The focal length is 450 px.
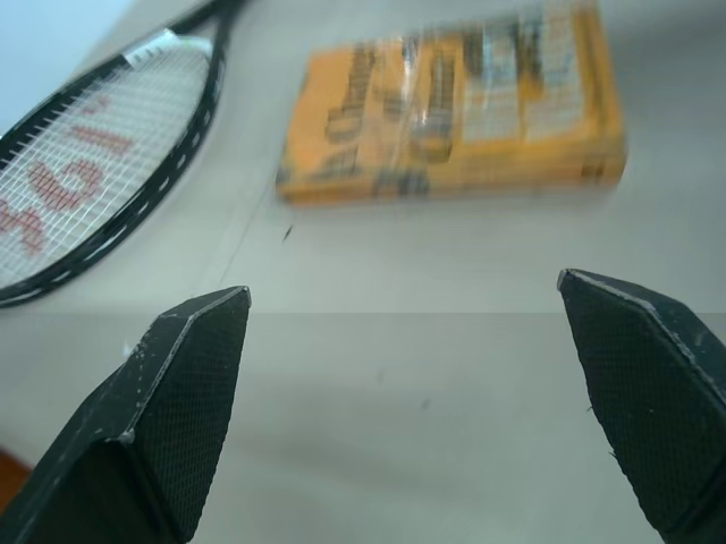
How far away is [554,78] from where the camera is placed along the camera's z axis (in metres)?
0.299

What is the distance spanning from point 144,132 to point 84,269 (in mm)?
148

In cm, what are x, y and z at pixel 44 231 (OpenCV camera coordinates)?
(-28.0, -3.7, 39.1)

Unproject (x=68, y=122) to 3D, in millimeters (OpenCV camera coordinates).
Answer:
(-311, -159, 469)

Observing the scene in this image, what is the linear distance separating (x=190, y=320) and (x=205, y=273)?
0.264 meters

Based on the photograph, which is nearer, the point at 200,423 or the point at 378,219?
the point at 200,423

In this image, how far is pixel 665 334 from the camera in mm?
67

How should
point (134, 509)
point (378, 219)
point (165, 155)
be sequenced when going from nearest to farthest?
point (134, 509)
point (378, 219)
point (165, 155)

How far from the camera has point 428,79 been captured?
0.334m

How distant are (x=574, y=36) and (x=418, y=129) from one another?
0.130m

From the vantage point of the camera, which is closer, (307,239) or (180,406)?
(180,406)

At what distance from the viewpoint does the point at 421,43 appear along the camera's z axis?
35.9 centimetres

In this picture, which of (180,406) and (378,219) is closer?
(180,406)

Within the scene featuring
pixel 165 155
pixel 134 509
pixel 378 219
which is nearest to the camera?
pixel 134 509

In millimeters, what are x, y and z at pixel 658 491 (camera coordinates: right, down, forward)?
(45, 34, 69)

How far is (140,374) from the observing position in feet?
0.208

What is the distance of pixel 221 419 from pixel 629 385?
0.235ft

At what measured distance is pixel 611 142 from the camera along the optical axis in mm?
260

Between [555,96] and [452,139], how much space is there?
0.237 feet

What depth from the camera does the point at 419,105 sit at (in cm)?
32.1

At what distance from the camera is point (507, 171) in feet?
0.917

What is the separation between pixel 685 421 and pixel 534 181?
242 millimetres

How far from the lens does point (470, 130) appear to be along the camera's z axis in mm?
295
